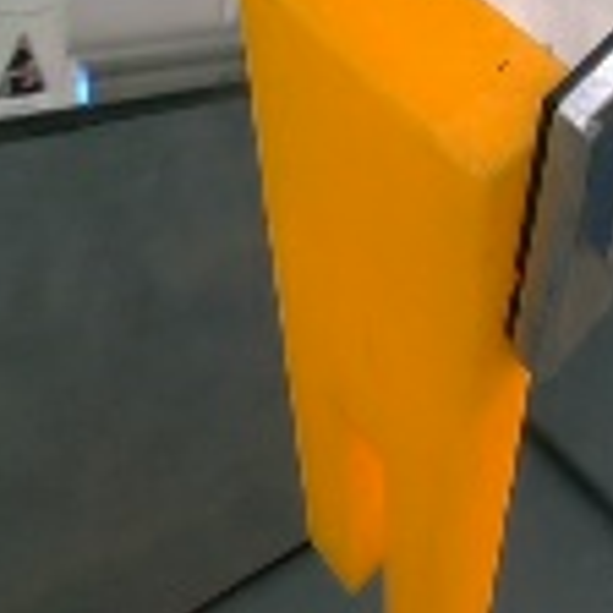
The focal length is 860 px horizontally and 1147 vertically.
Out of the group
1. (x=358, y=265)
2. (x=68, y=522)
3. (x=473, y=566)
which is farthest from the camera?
(x=68, y=522)

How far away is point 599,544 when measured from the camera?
0.582m

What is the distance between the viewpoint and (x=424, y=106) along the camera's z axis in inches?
4.41

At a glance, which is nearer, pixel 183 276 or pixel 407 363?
pixel 407 363

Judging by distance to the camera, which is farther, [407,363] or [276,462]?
[276,462]

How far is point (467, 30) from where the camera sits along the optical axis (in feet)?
0.388

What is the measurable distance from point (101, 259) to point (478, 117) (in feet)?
1.247

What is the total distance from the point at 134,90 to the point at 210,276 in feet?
1.515

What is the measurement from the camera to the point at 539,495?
0.604 metres

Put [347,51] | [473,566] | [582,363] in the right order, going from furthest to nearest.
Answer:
1. [582,363]
2. [473,566]
3. [347,51]

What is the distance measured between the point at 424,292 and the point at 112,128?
0.383 metres

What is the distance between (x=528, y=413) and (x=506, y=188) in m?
0.560

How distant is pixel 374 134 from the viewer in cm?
11.9

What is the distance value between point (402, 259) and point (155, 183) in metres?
0.380

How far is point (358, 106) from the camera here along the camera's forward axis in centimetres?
12.0

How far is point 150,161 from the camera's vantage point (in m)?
0.492

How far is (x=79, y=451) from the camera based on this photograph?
17.59 inches

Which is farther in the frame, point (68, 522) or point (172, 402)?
point (172, 402)

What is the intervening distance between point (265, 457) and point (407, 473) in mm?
355

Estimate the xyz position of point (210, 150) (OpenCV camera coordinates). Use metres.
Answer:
(-0.056, -0.069, 0.516)

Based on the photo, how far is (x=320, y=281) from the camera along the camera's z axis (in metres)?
0.154

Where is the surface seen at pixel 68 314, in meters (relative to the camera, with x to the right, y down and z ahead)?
(-0.122, 0.004, 0.453)

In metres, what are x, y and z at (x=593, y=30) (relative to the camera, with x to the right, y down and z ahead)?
(0.257, -0.185, 0.755)
